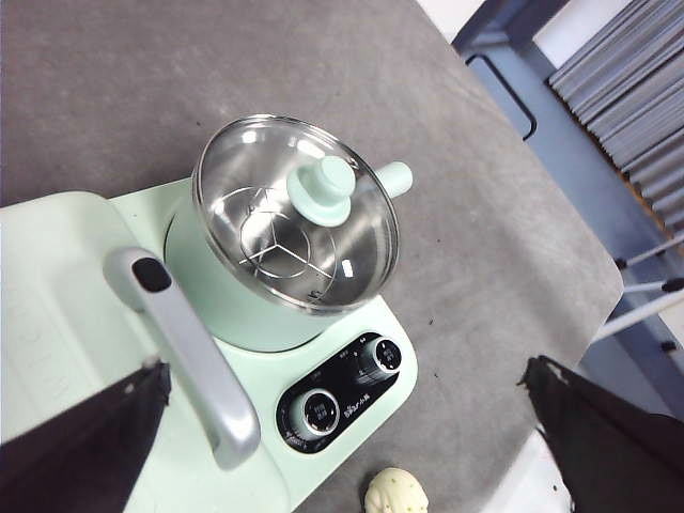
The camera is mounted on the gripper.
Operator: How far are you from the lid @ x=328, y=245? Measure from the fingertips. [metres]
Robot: 0.254 m
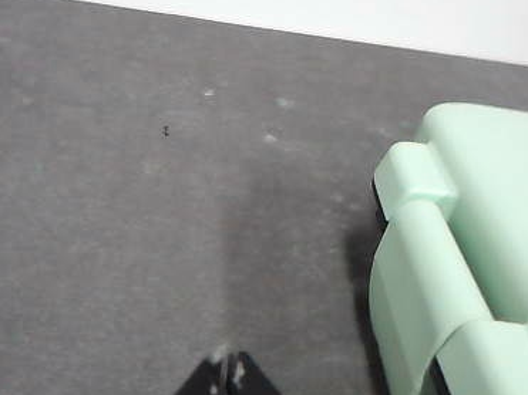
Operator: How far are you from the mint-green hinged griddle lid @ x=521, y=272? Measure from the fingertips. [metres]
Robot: 0.142 m
